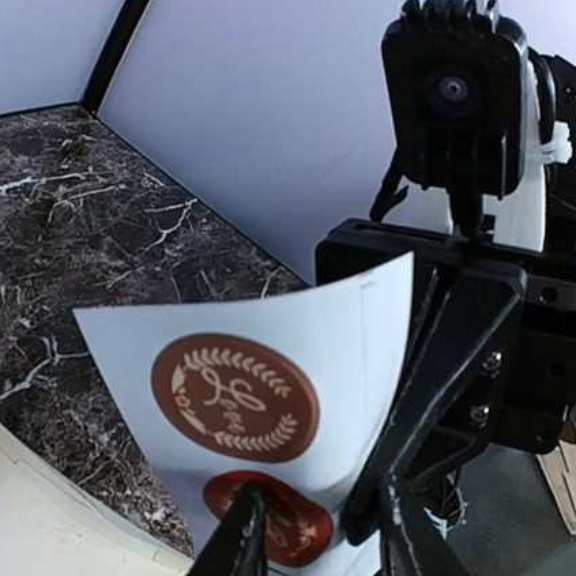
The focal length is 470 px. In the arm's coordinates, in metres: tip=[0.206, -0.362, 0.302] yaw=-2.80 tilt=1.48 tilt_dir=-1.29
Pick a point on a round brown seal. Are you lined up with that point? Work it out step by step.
Round brown seal: pixel (230, 392)
Going straight down, the gripper lands at: (325, 498)
Gap right in the image: about -0.031 m
Gap up in the image: about 0.007 m
Image right, in the arm's axes = (cos(yaw), sin(yaw)) = (cos(-2.80), sin(-2.80)) = (-0.942, -0.335)
Image up, in the arm's axes = (-sin(yaw), cos(yaw)) = (0.335, -0.942)
Move = gap right * image right + gap up * image up = -0.031 * (-0.942, -0.335) + 0.007 * (0.335, -0.942) = (0.032, 0.004) m
New position = tip + move = (0.206, -0.362) + (0.032, 0.004) = (0.238, -0.358) m
Distance to move = sqrt(0.032^2 + 0.004^2) = 0.032 m
Lined up (within 0.02 m)? 0.032 >= 0.02, so no
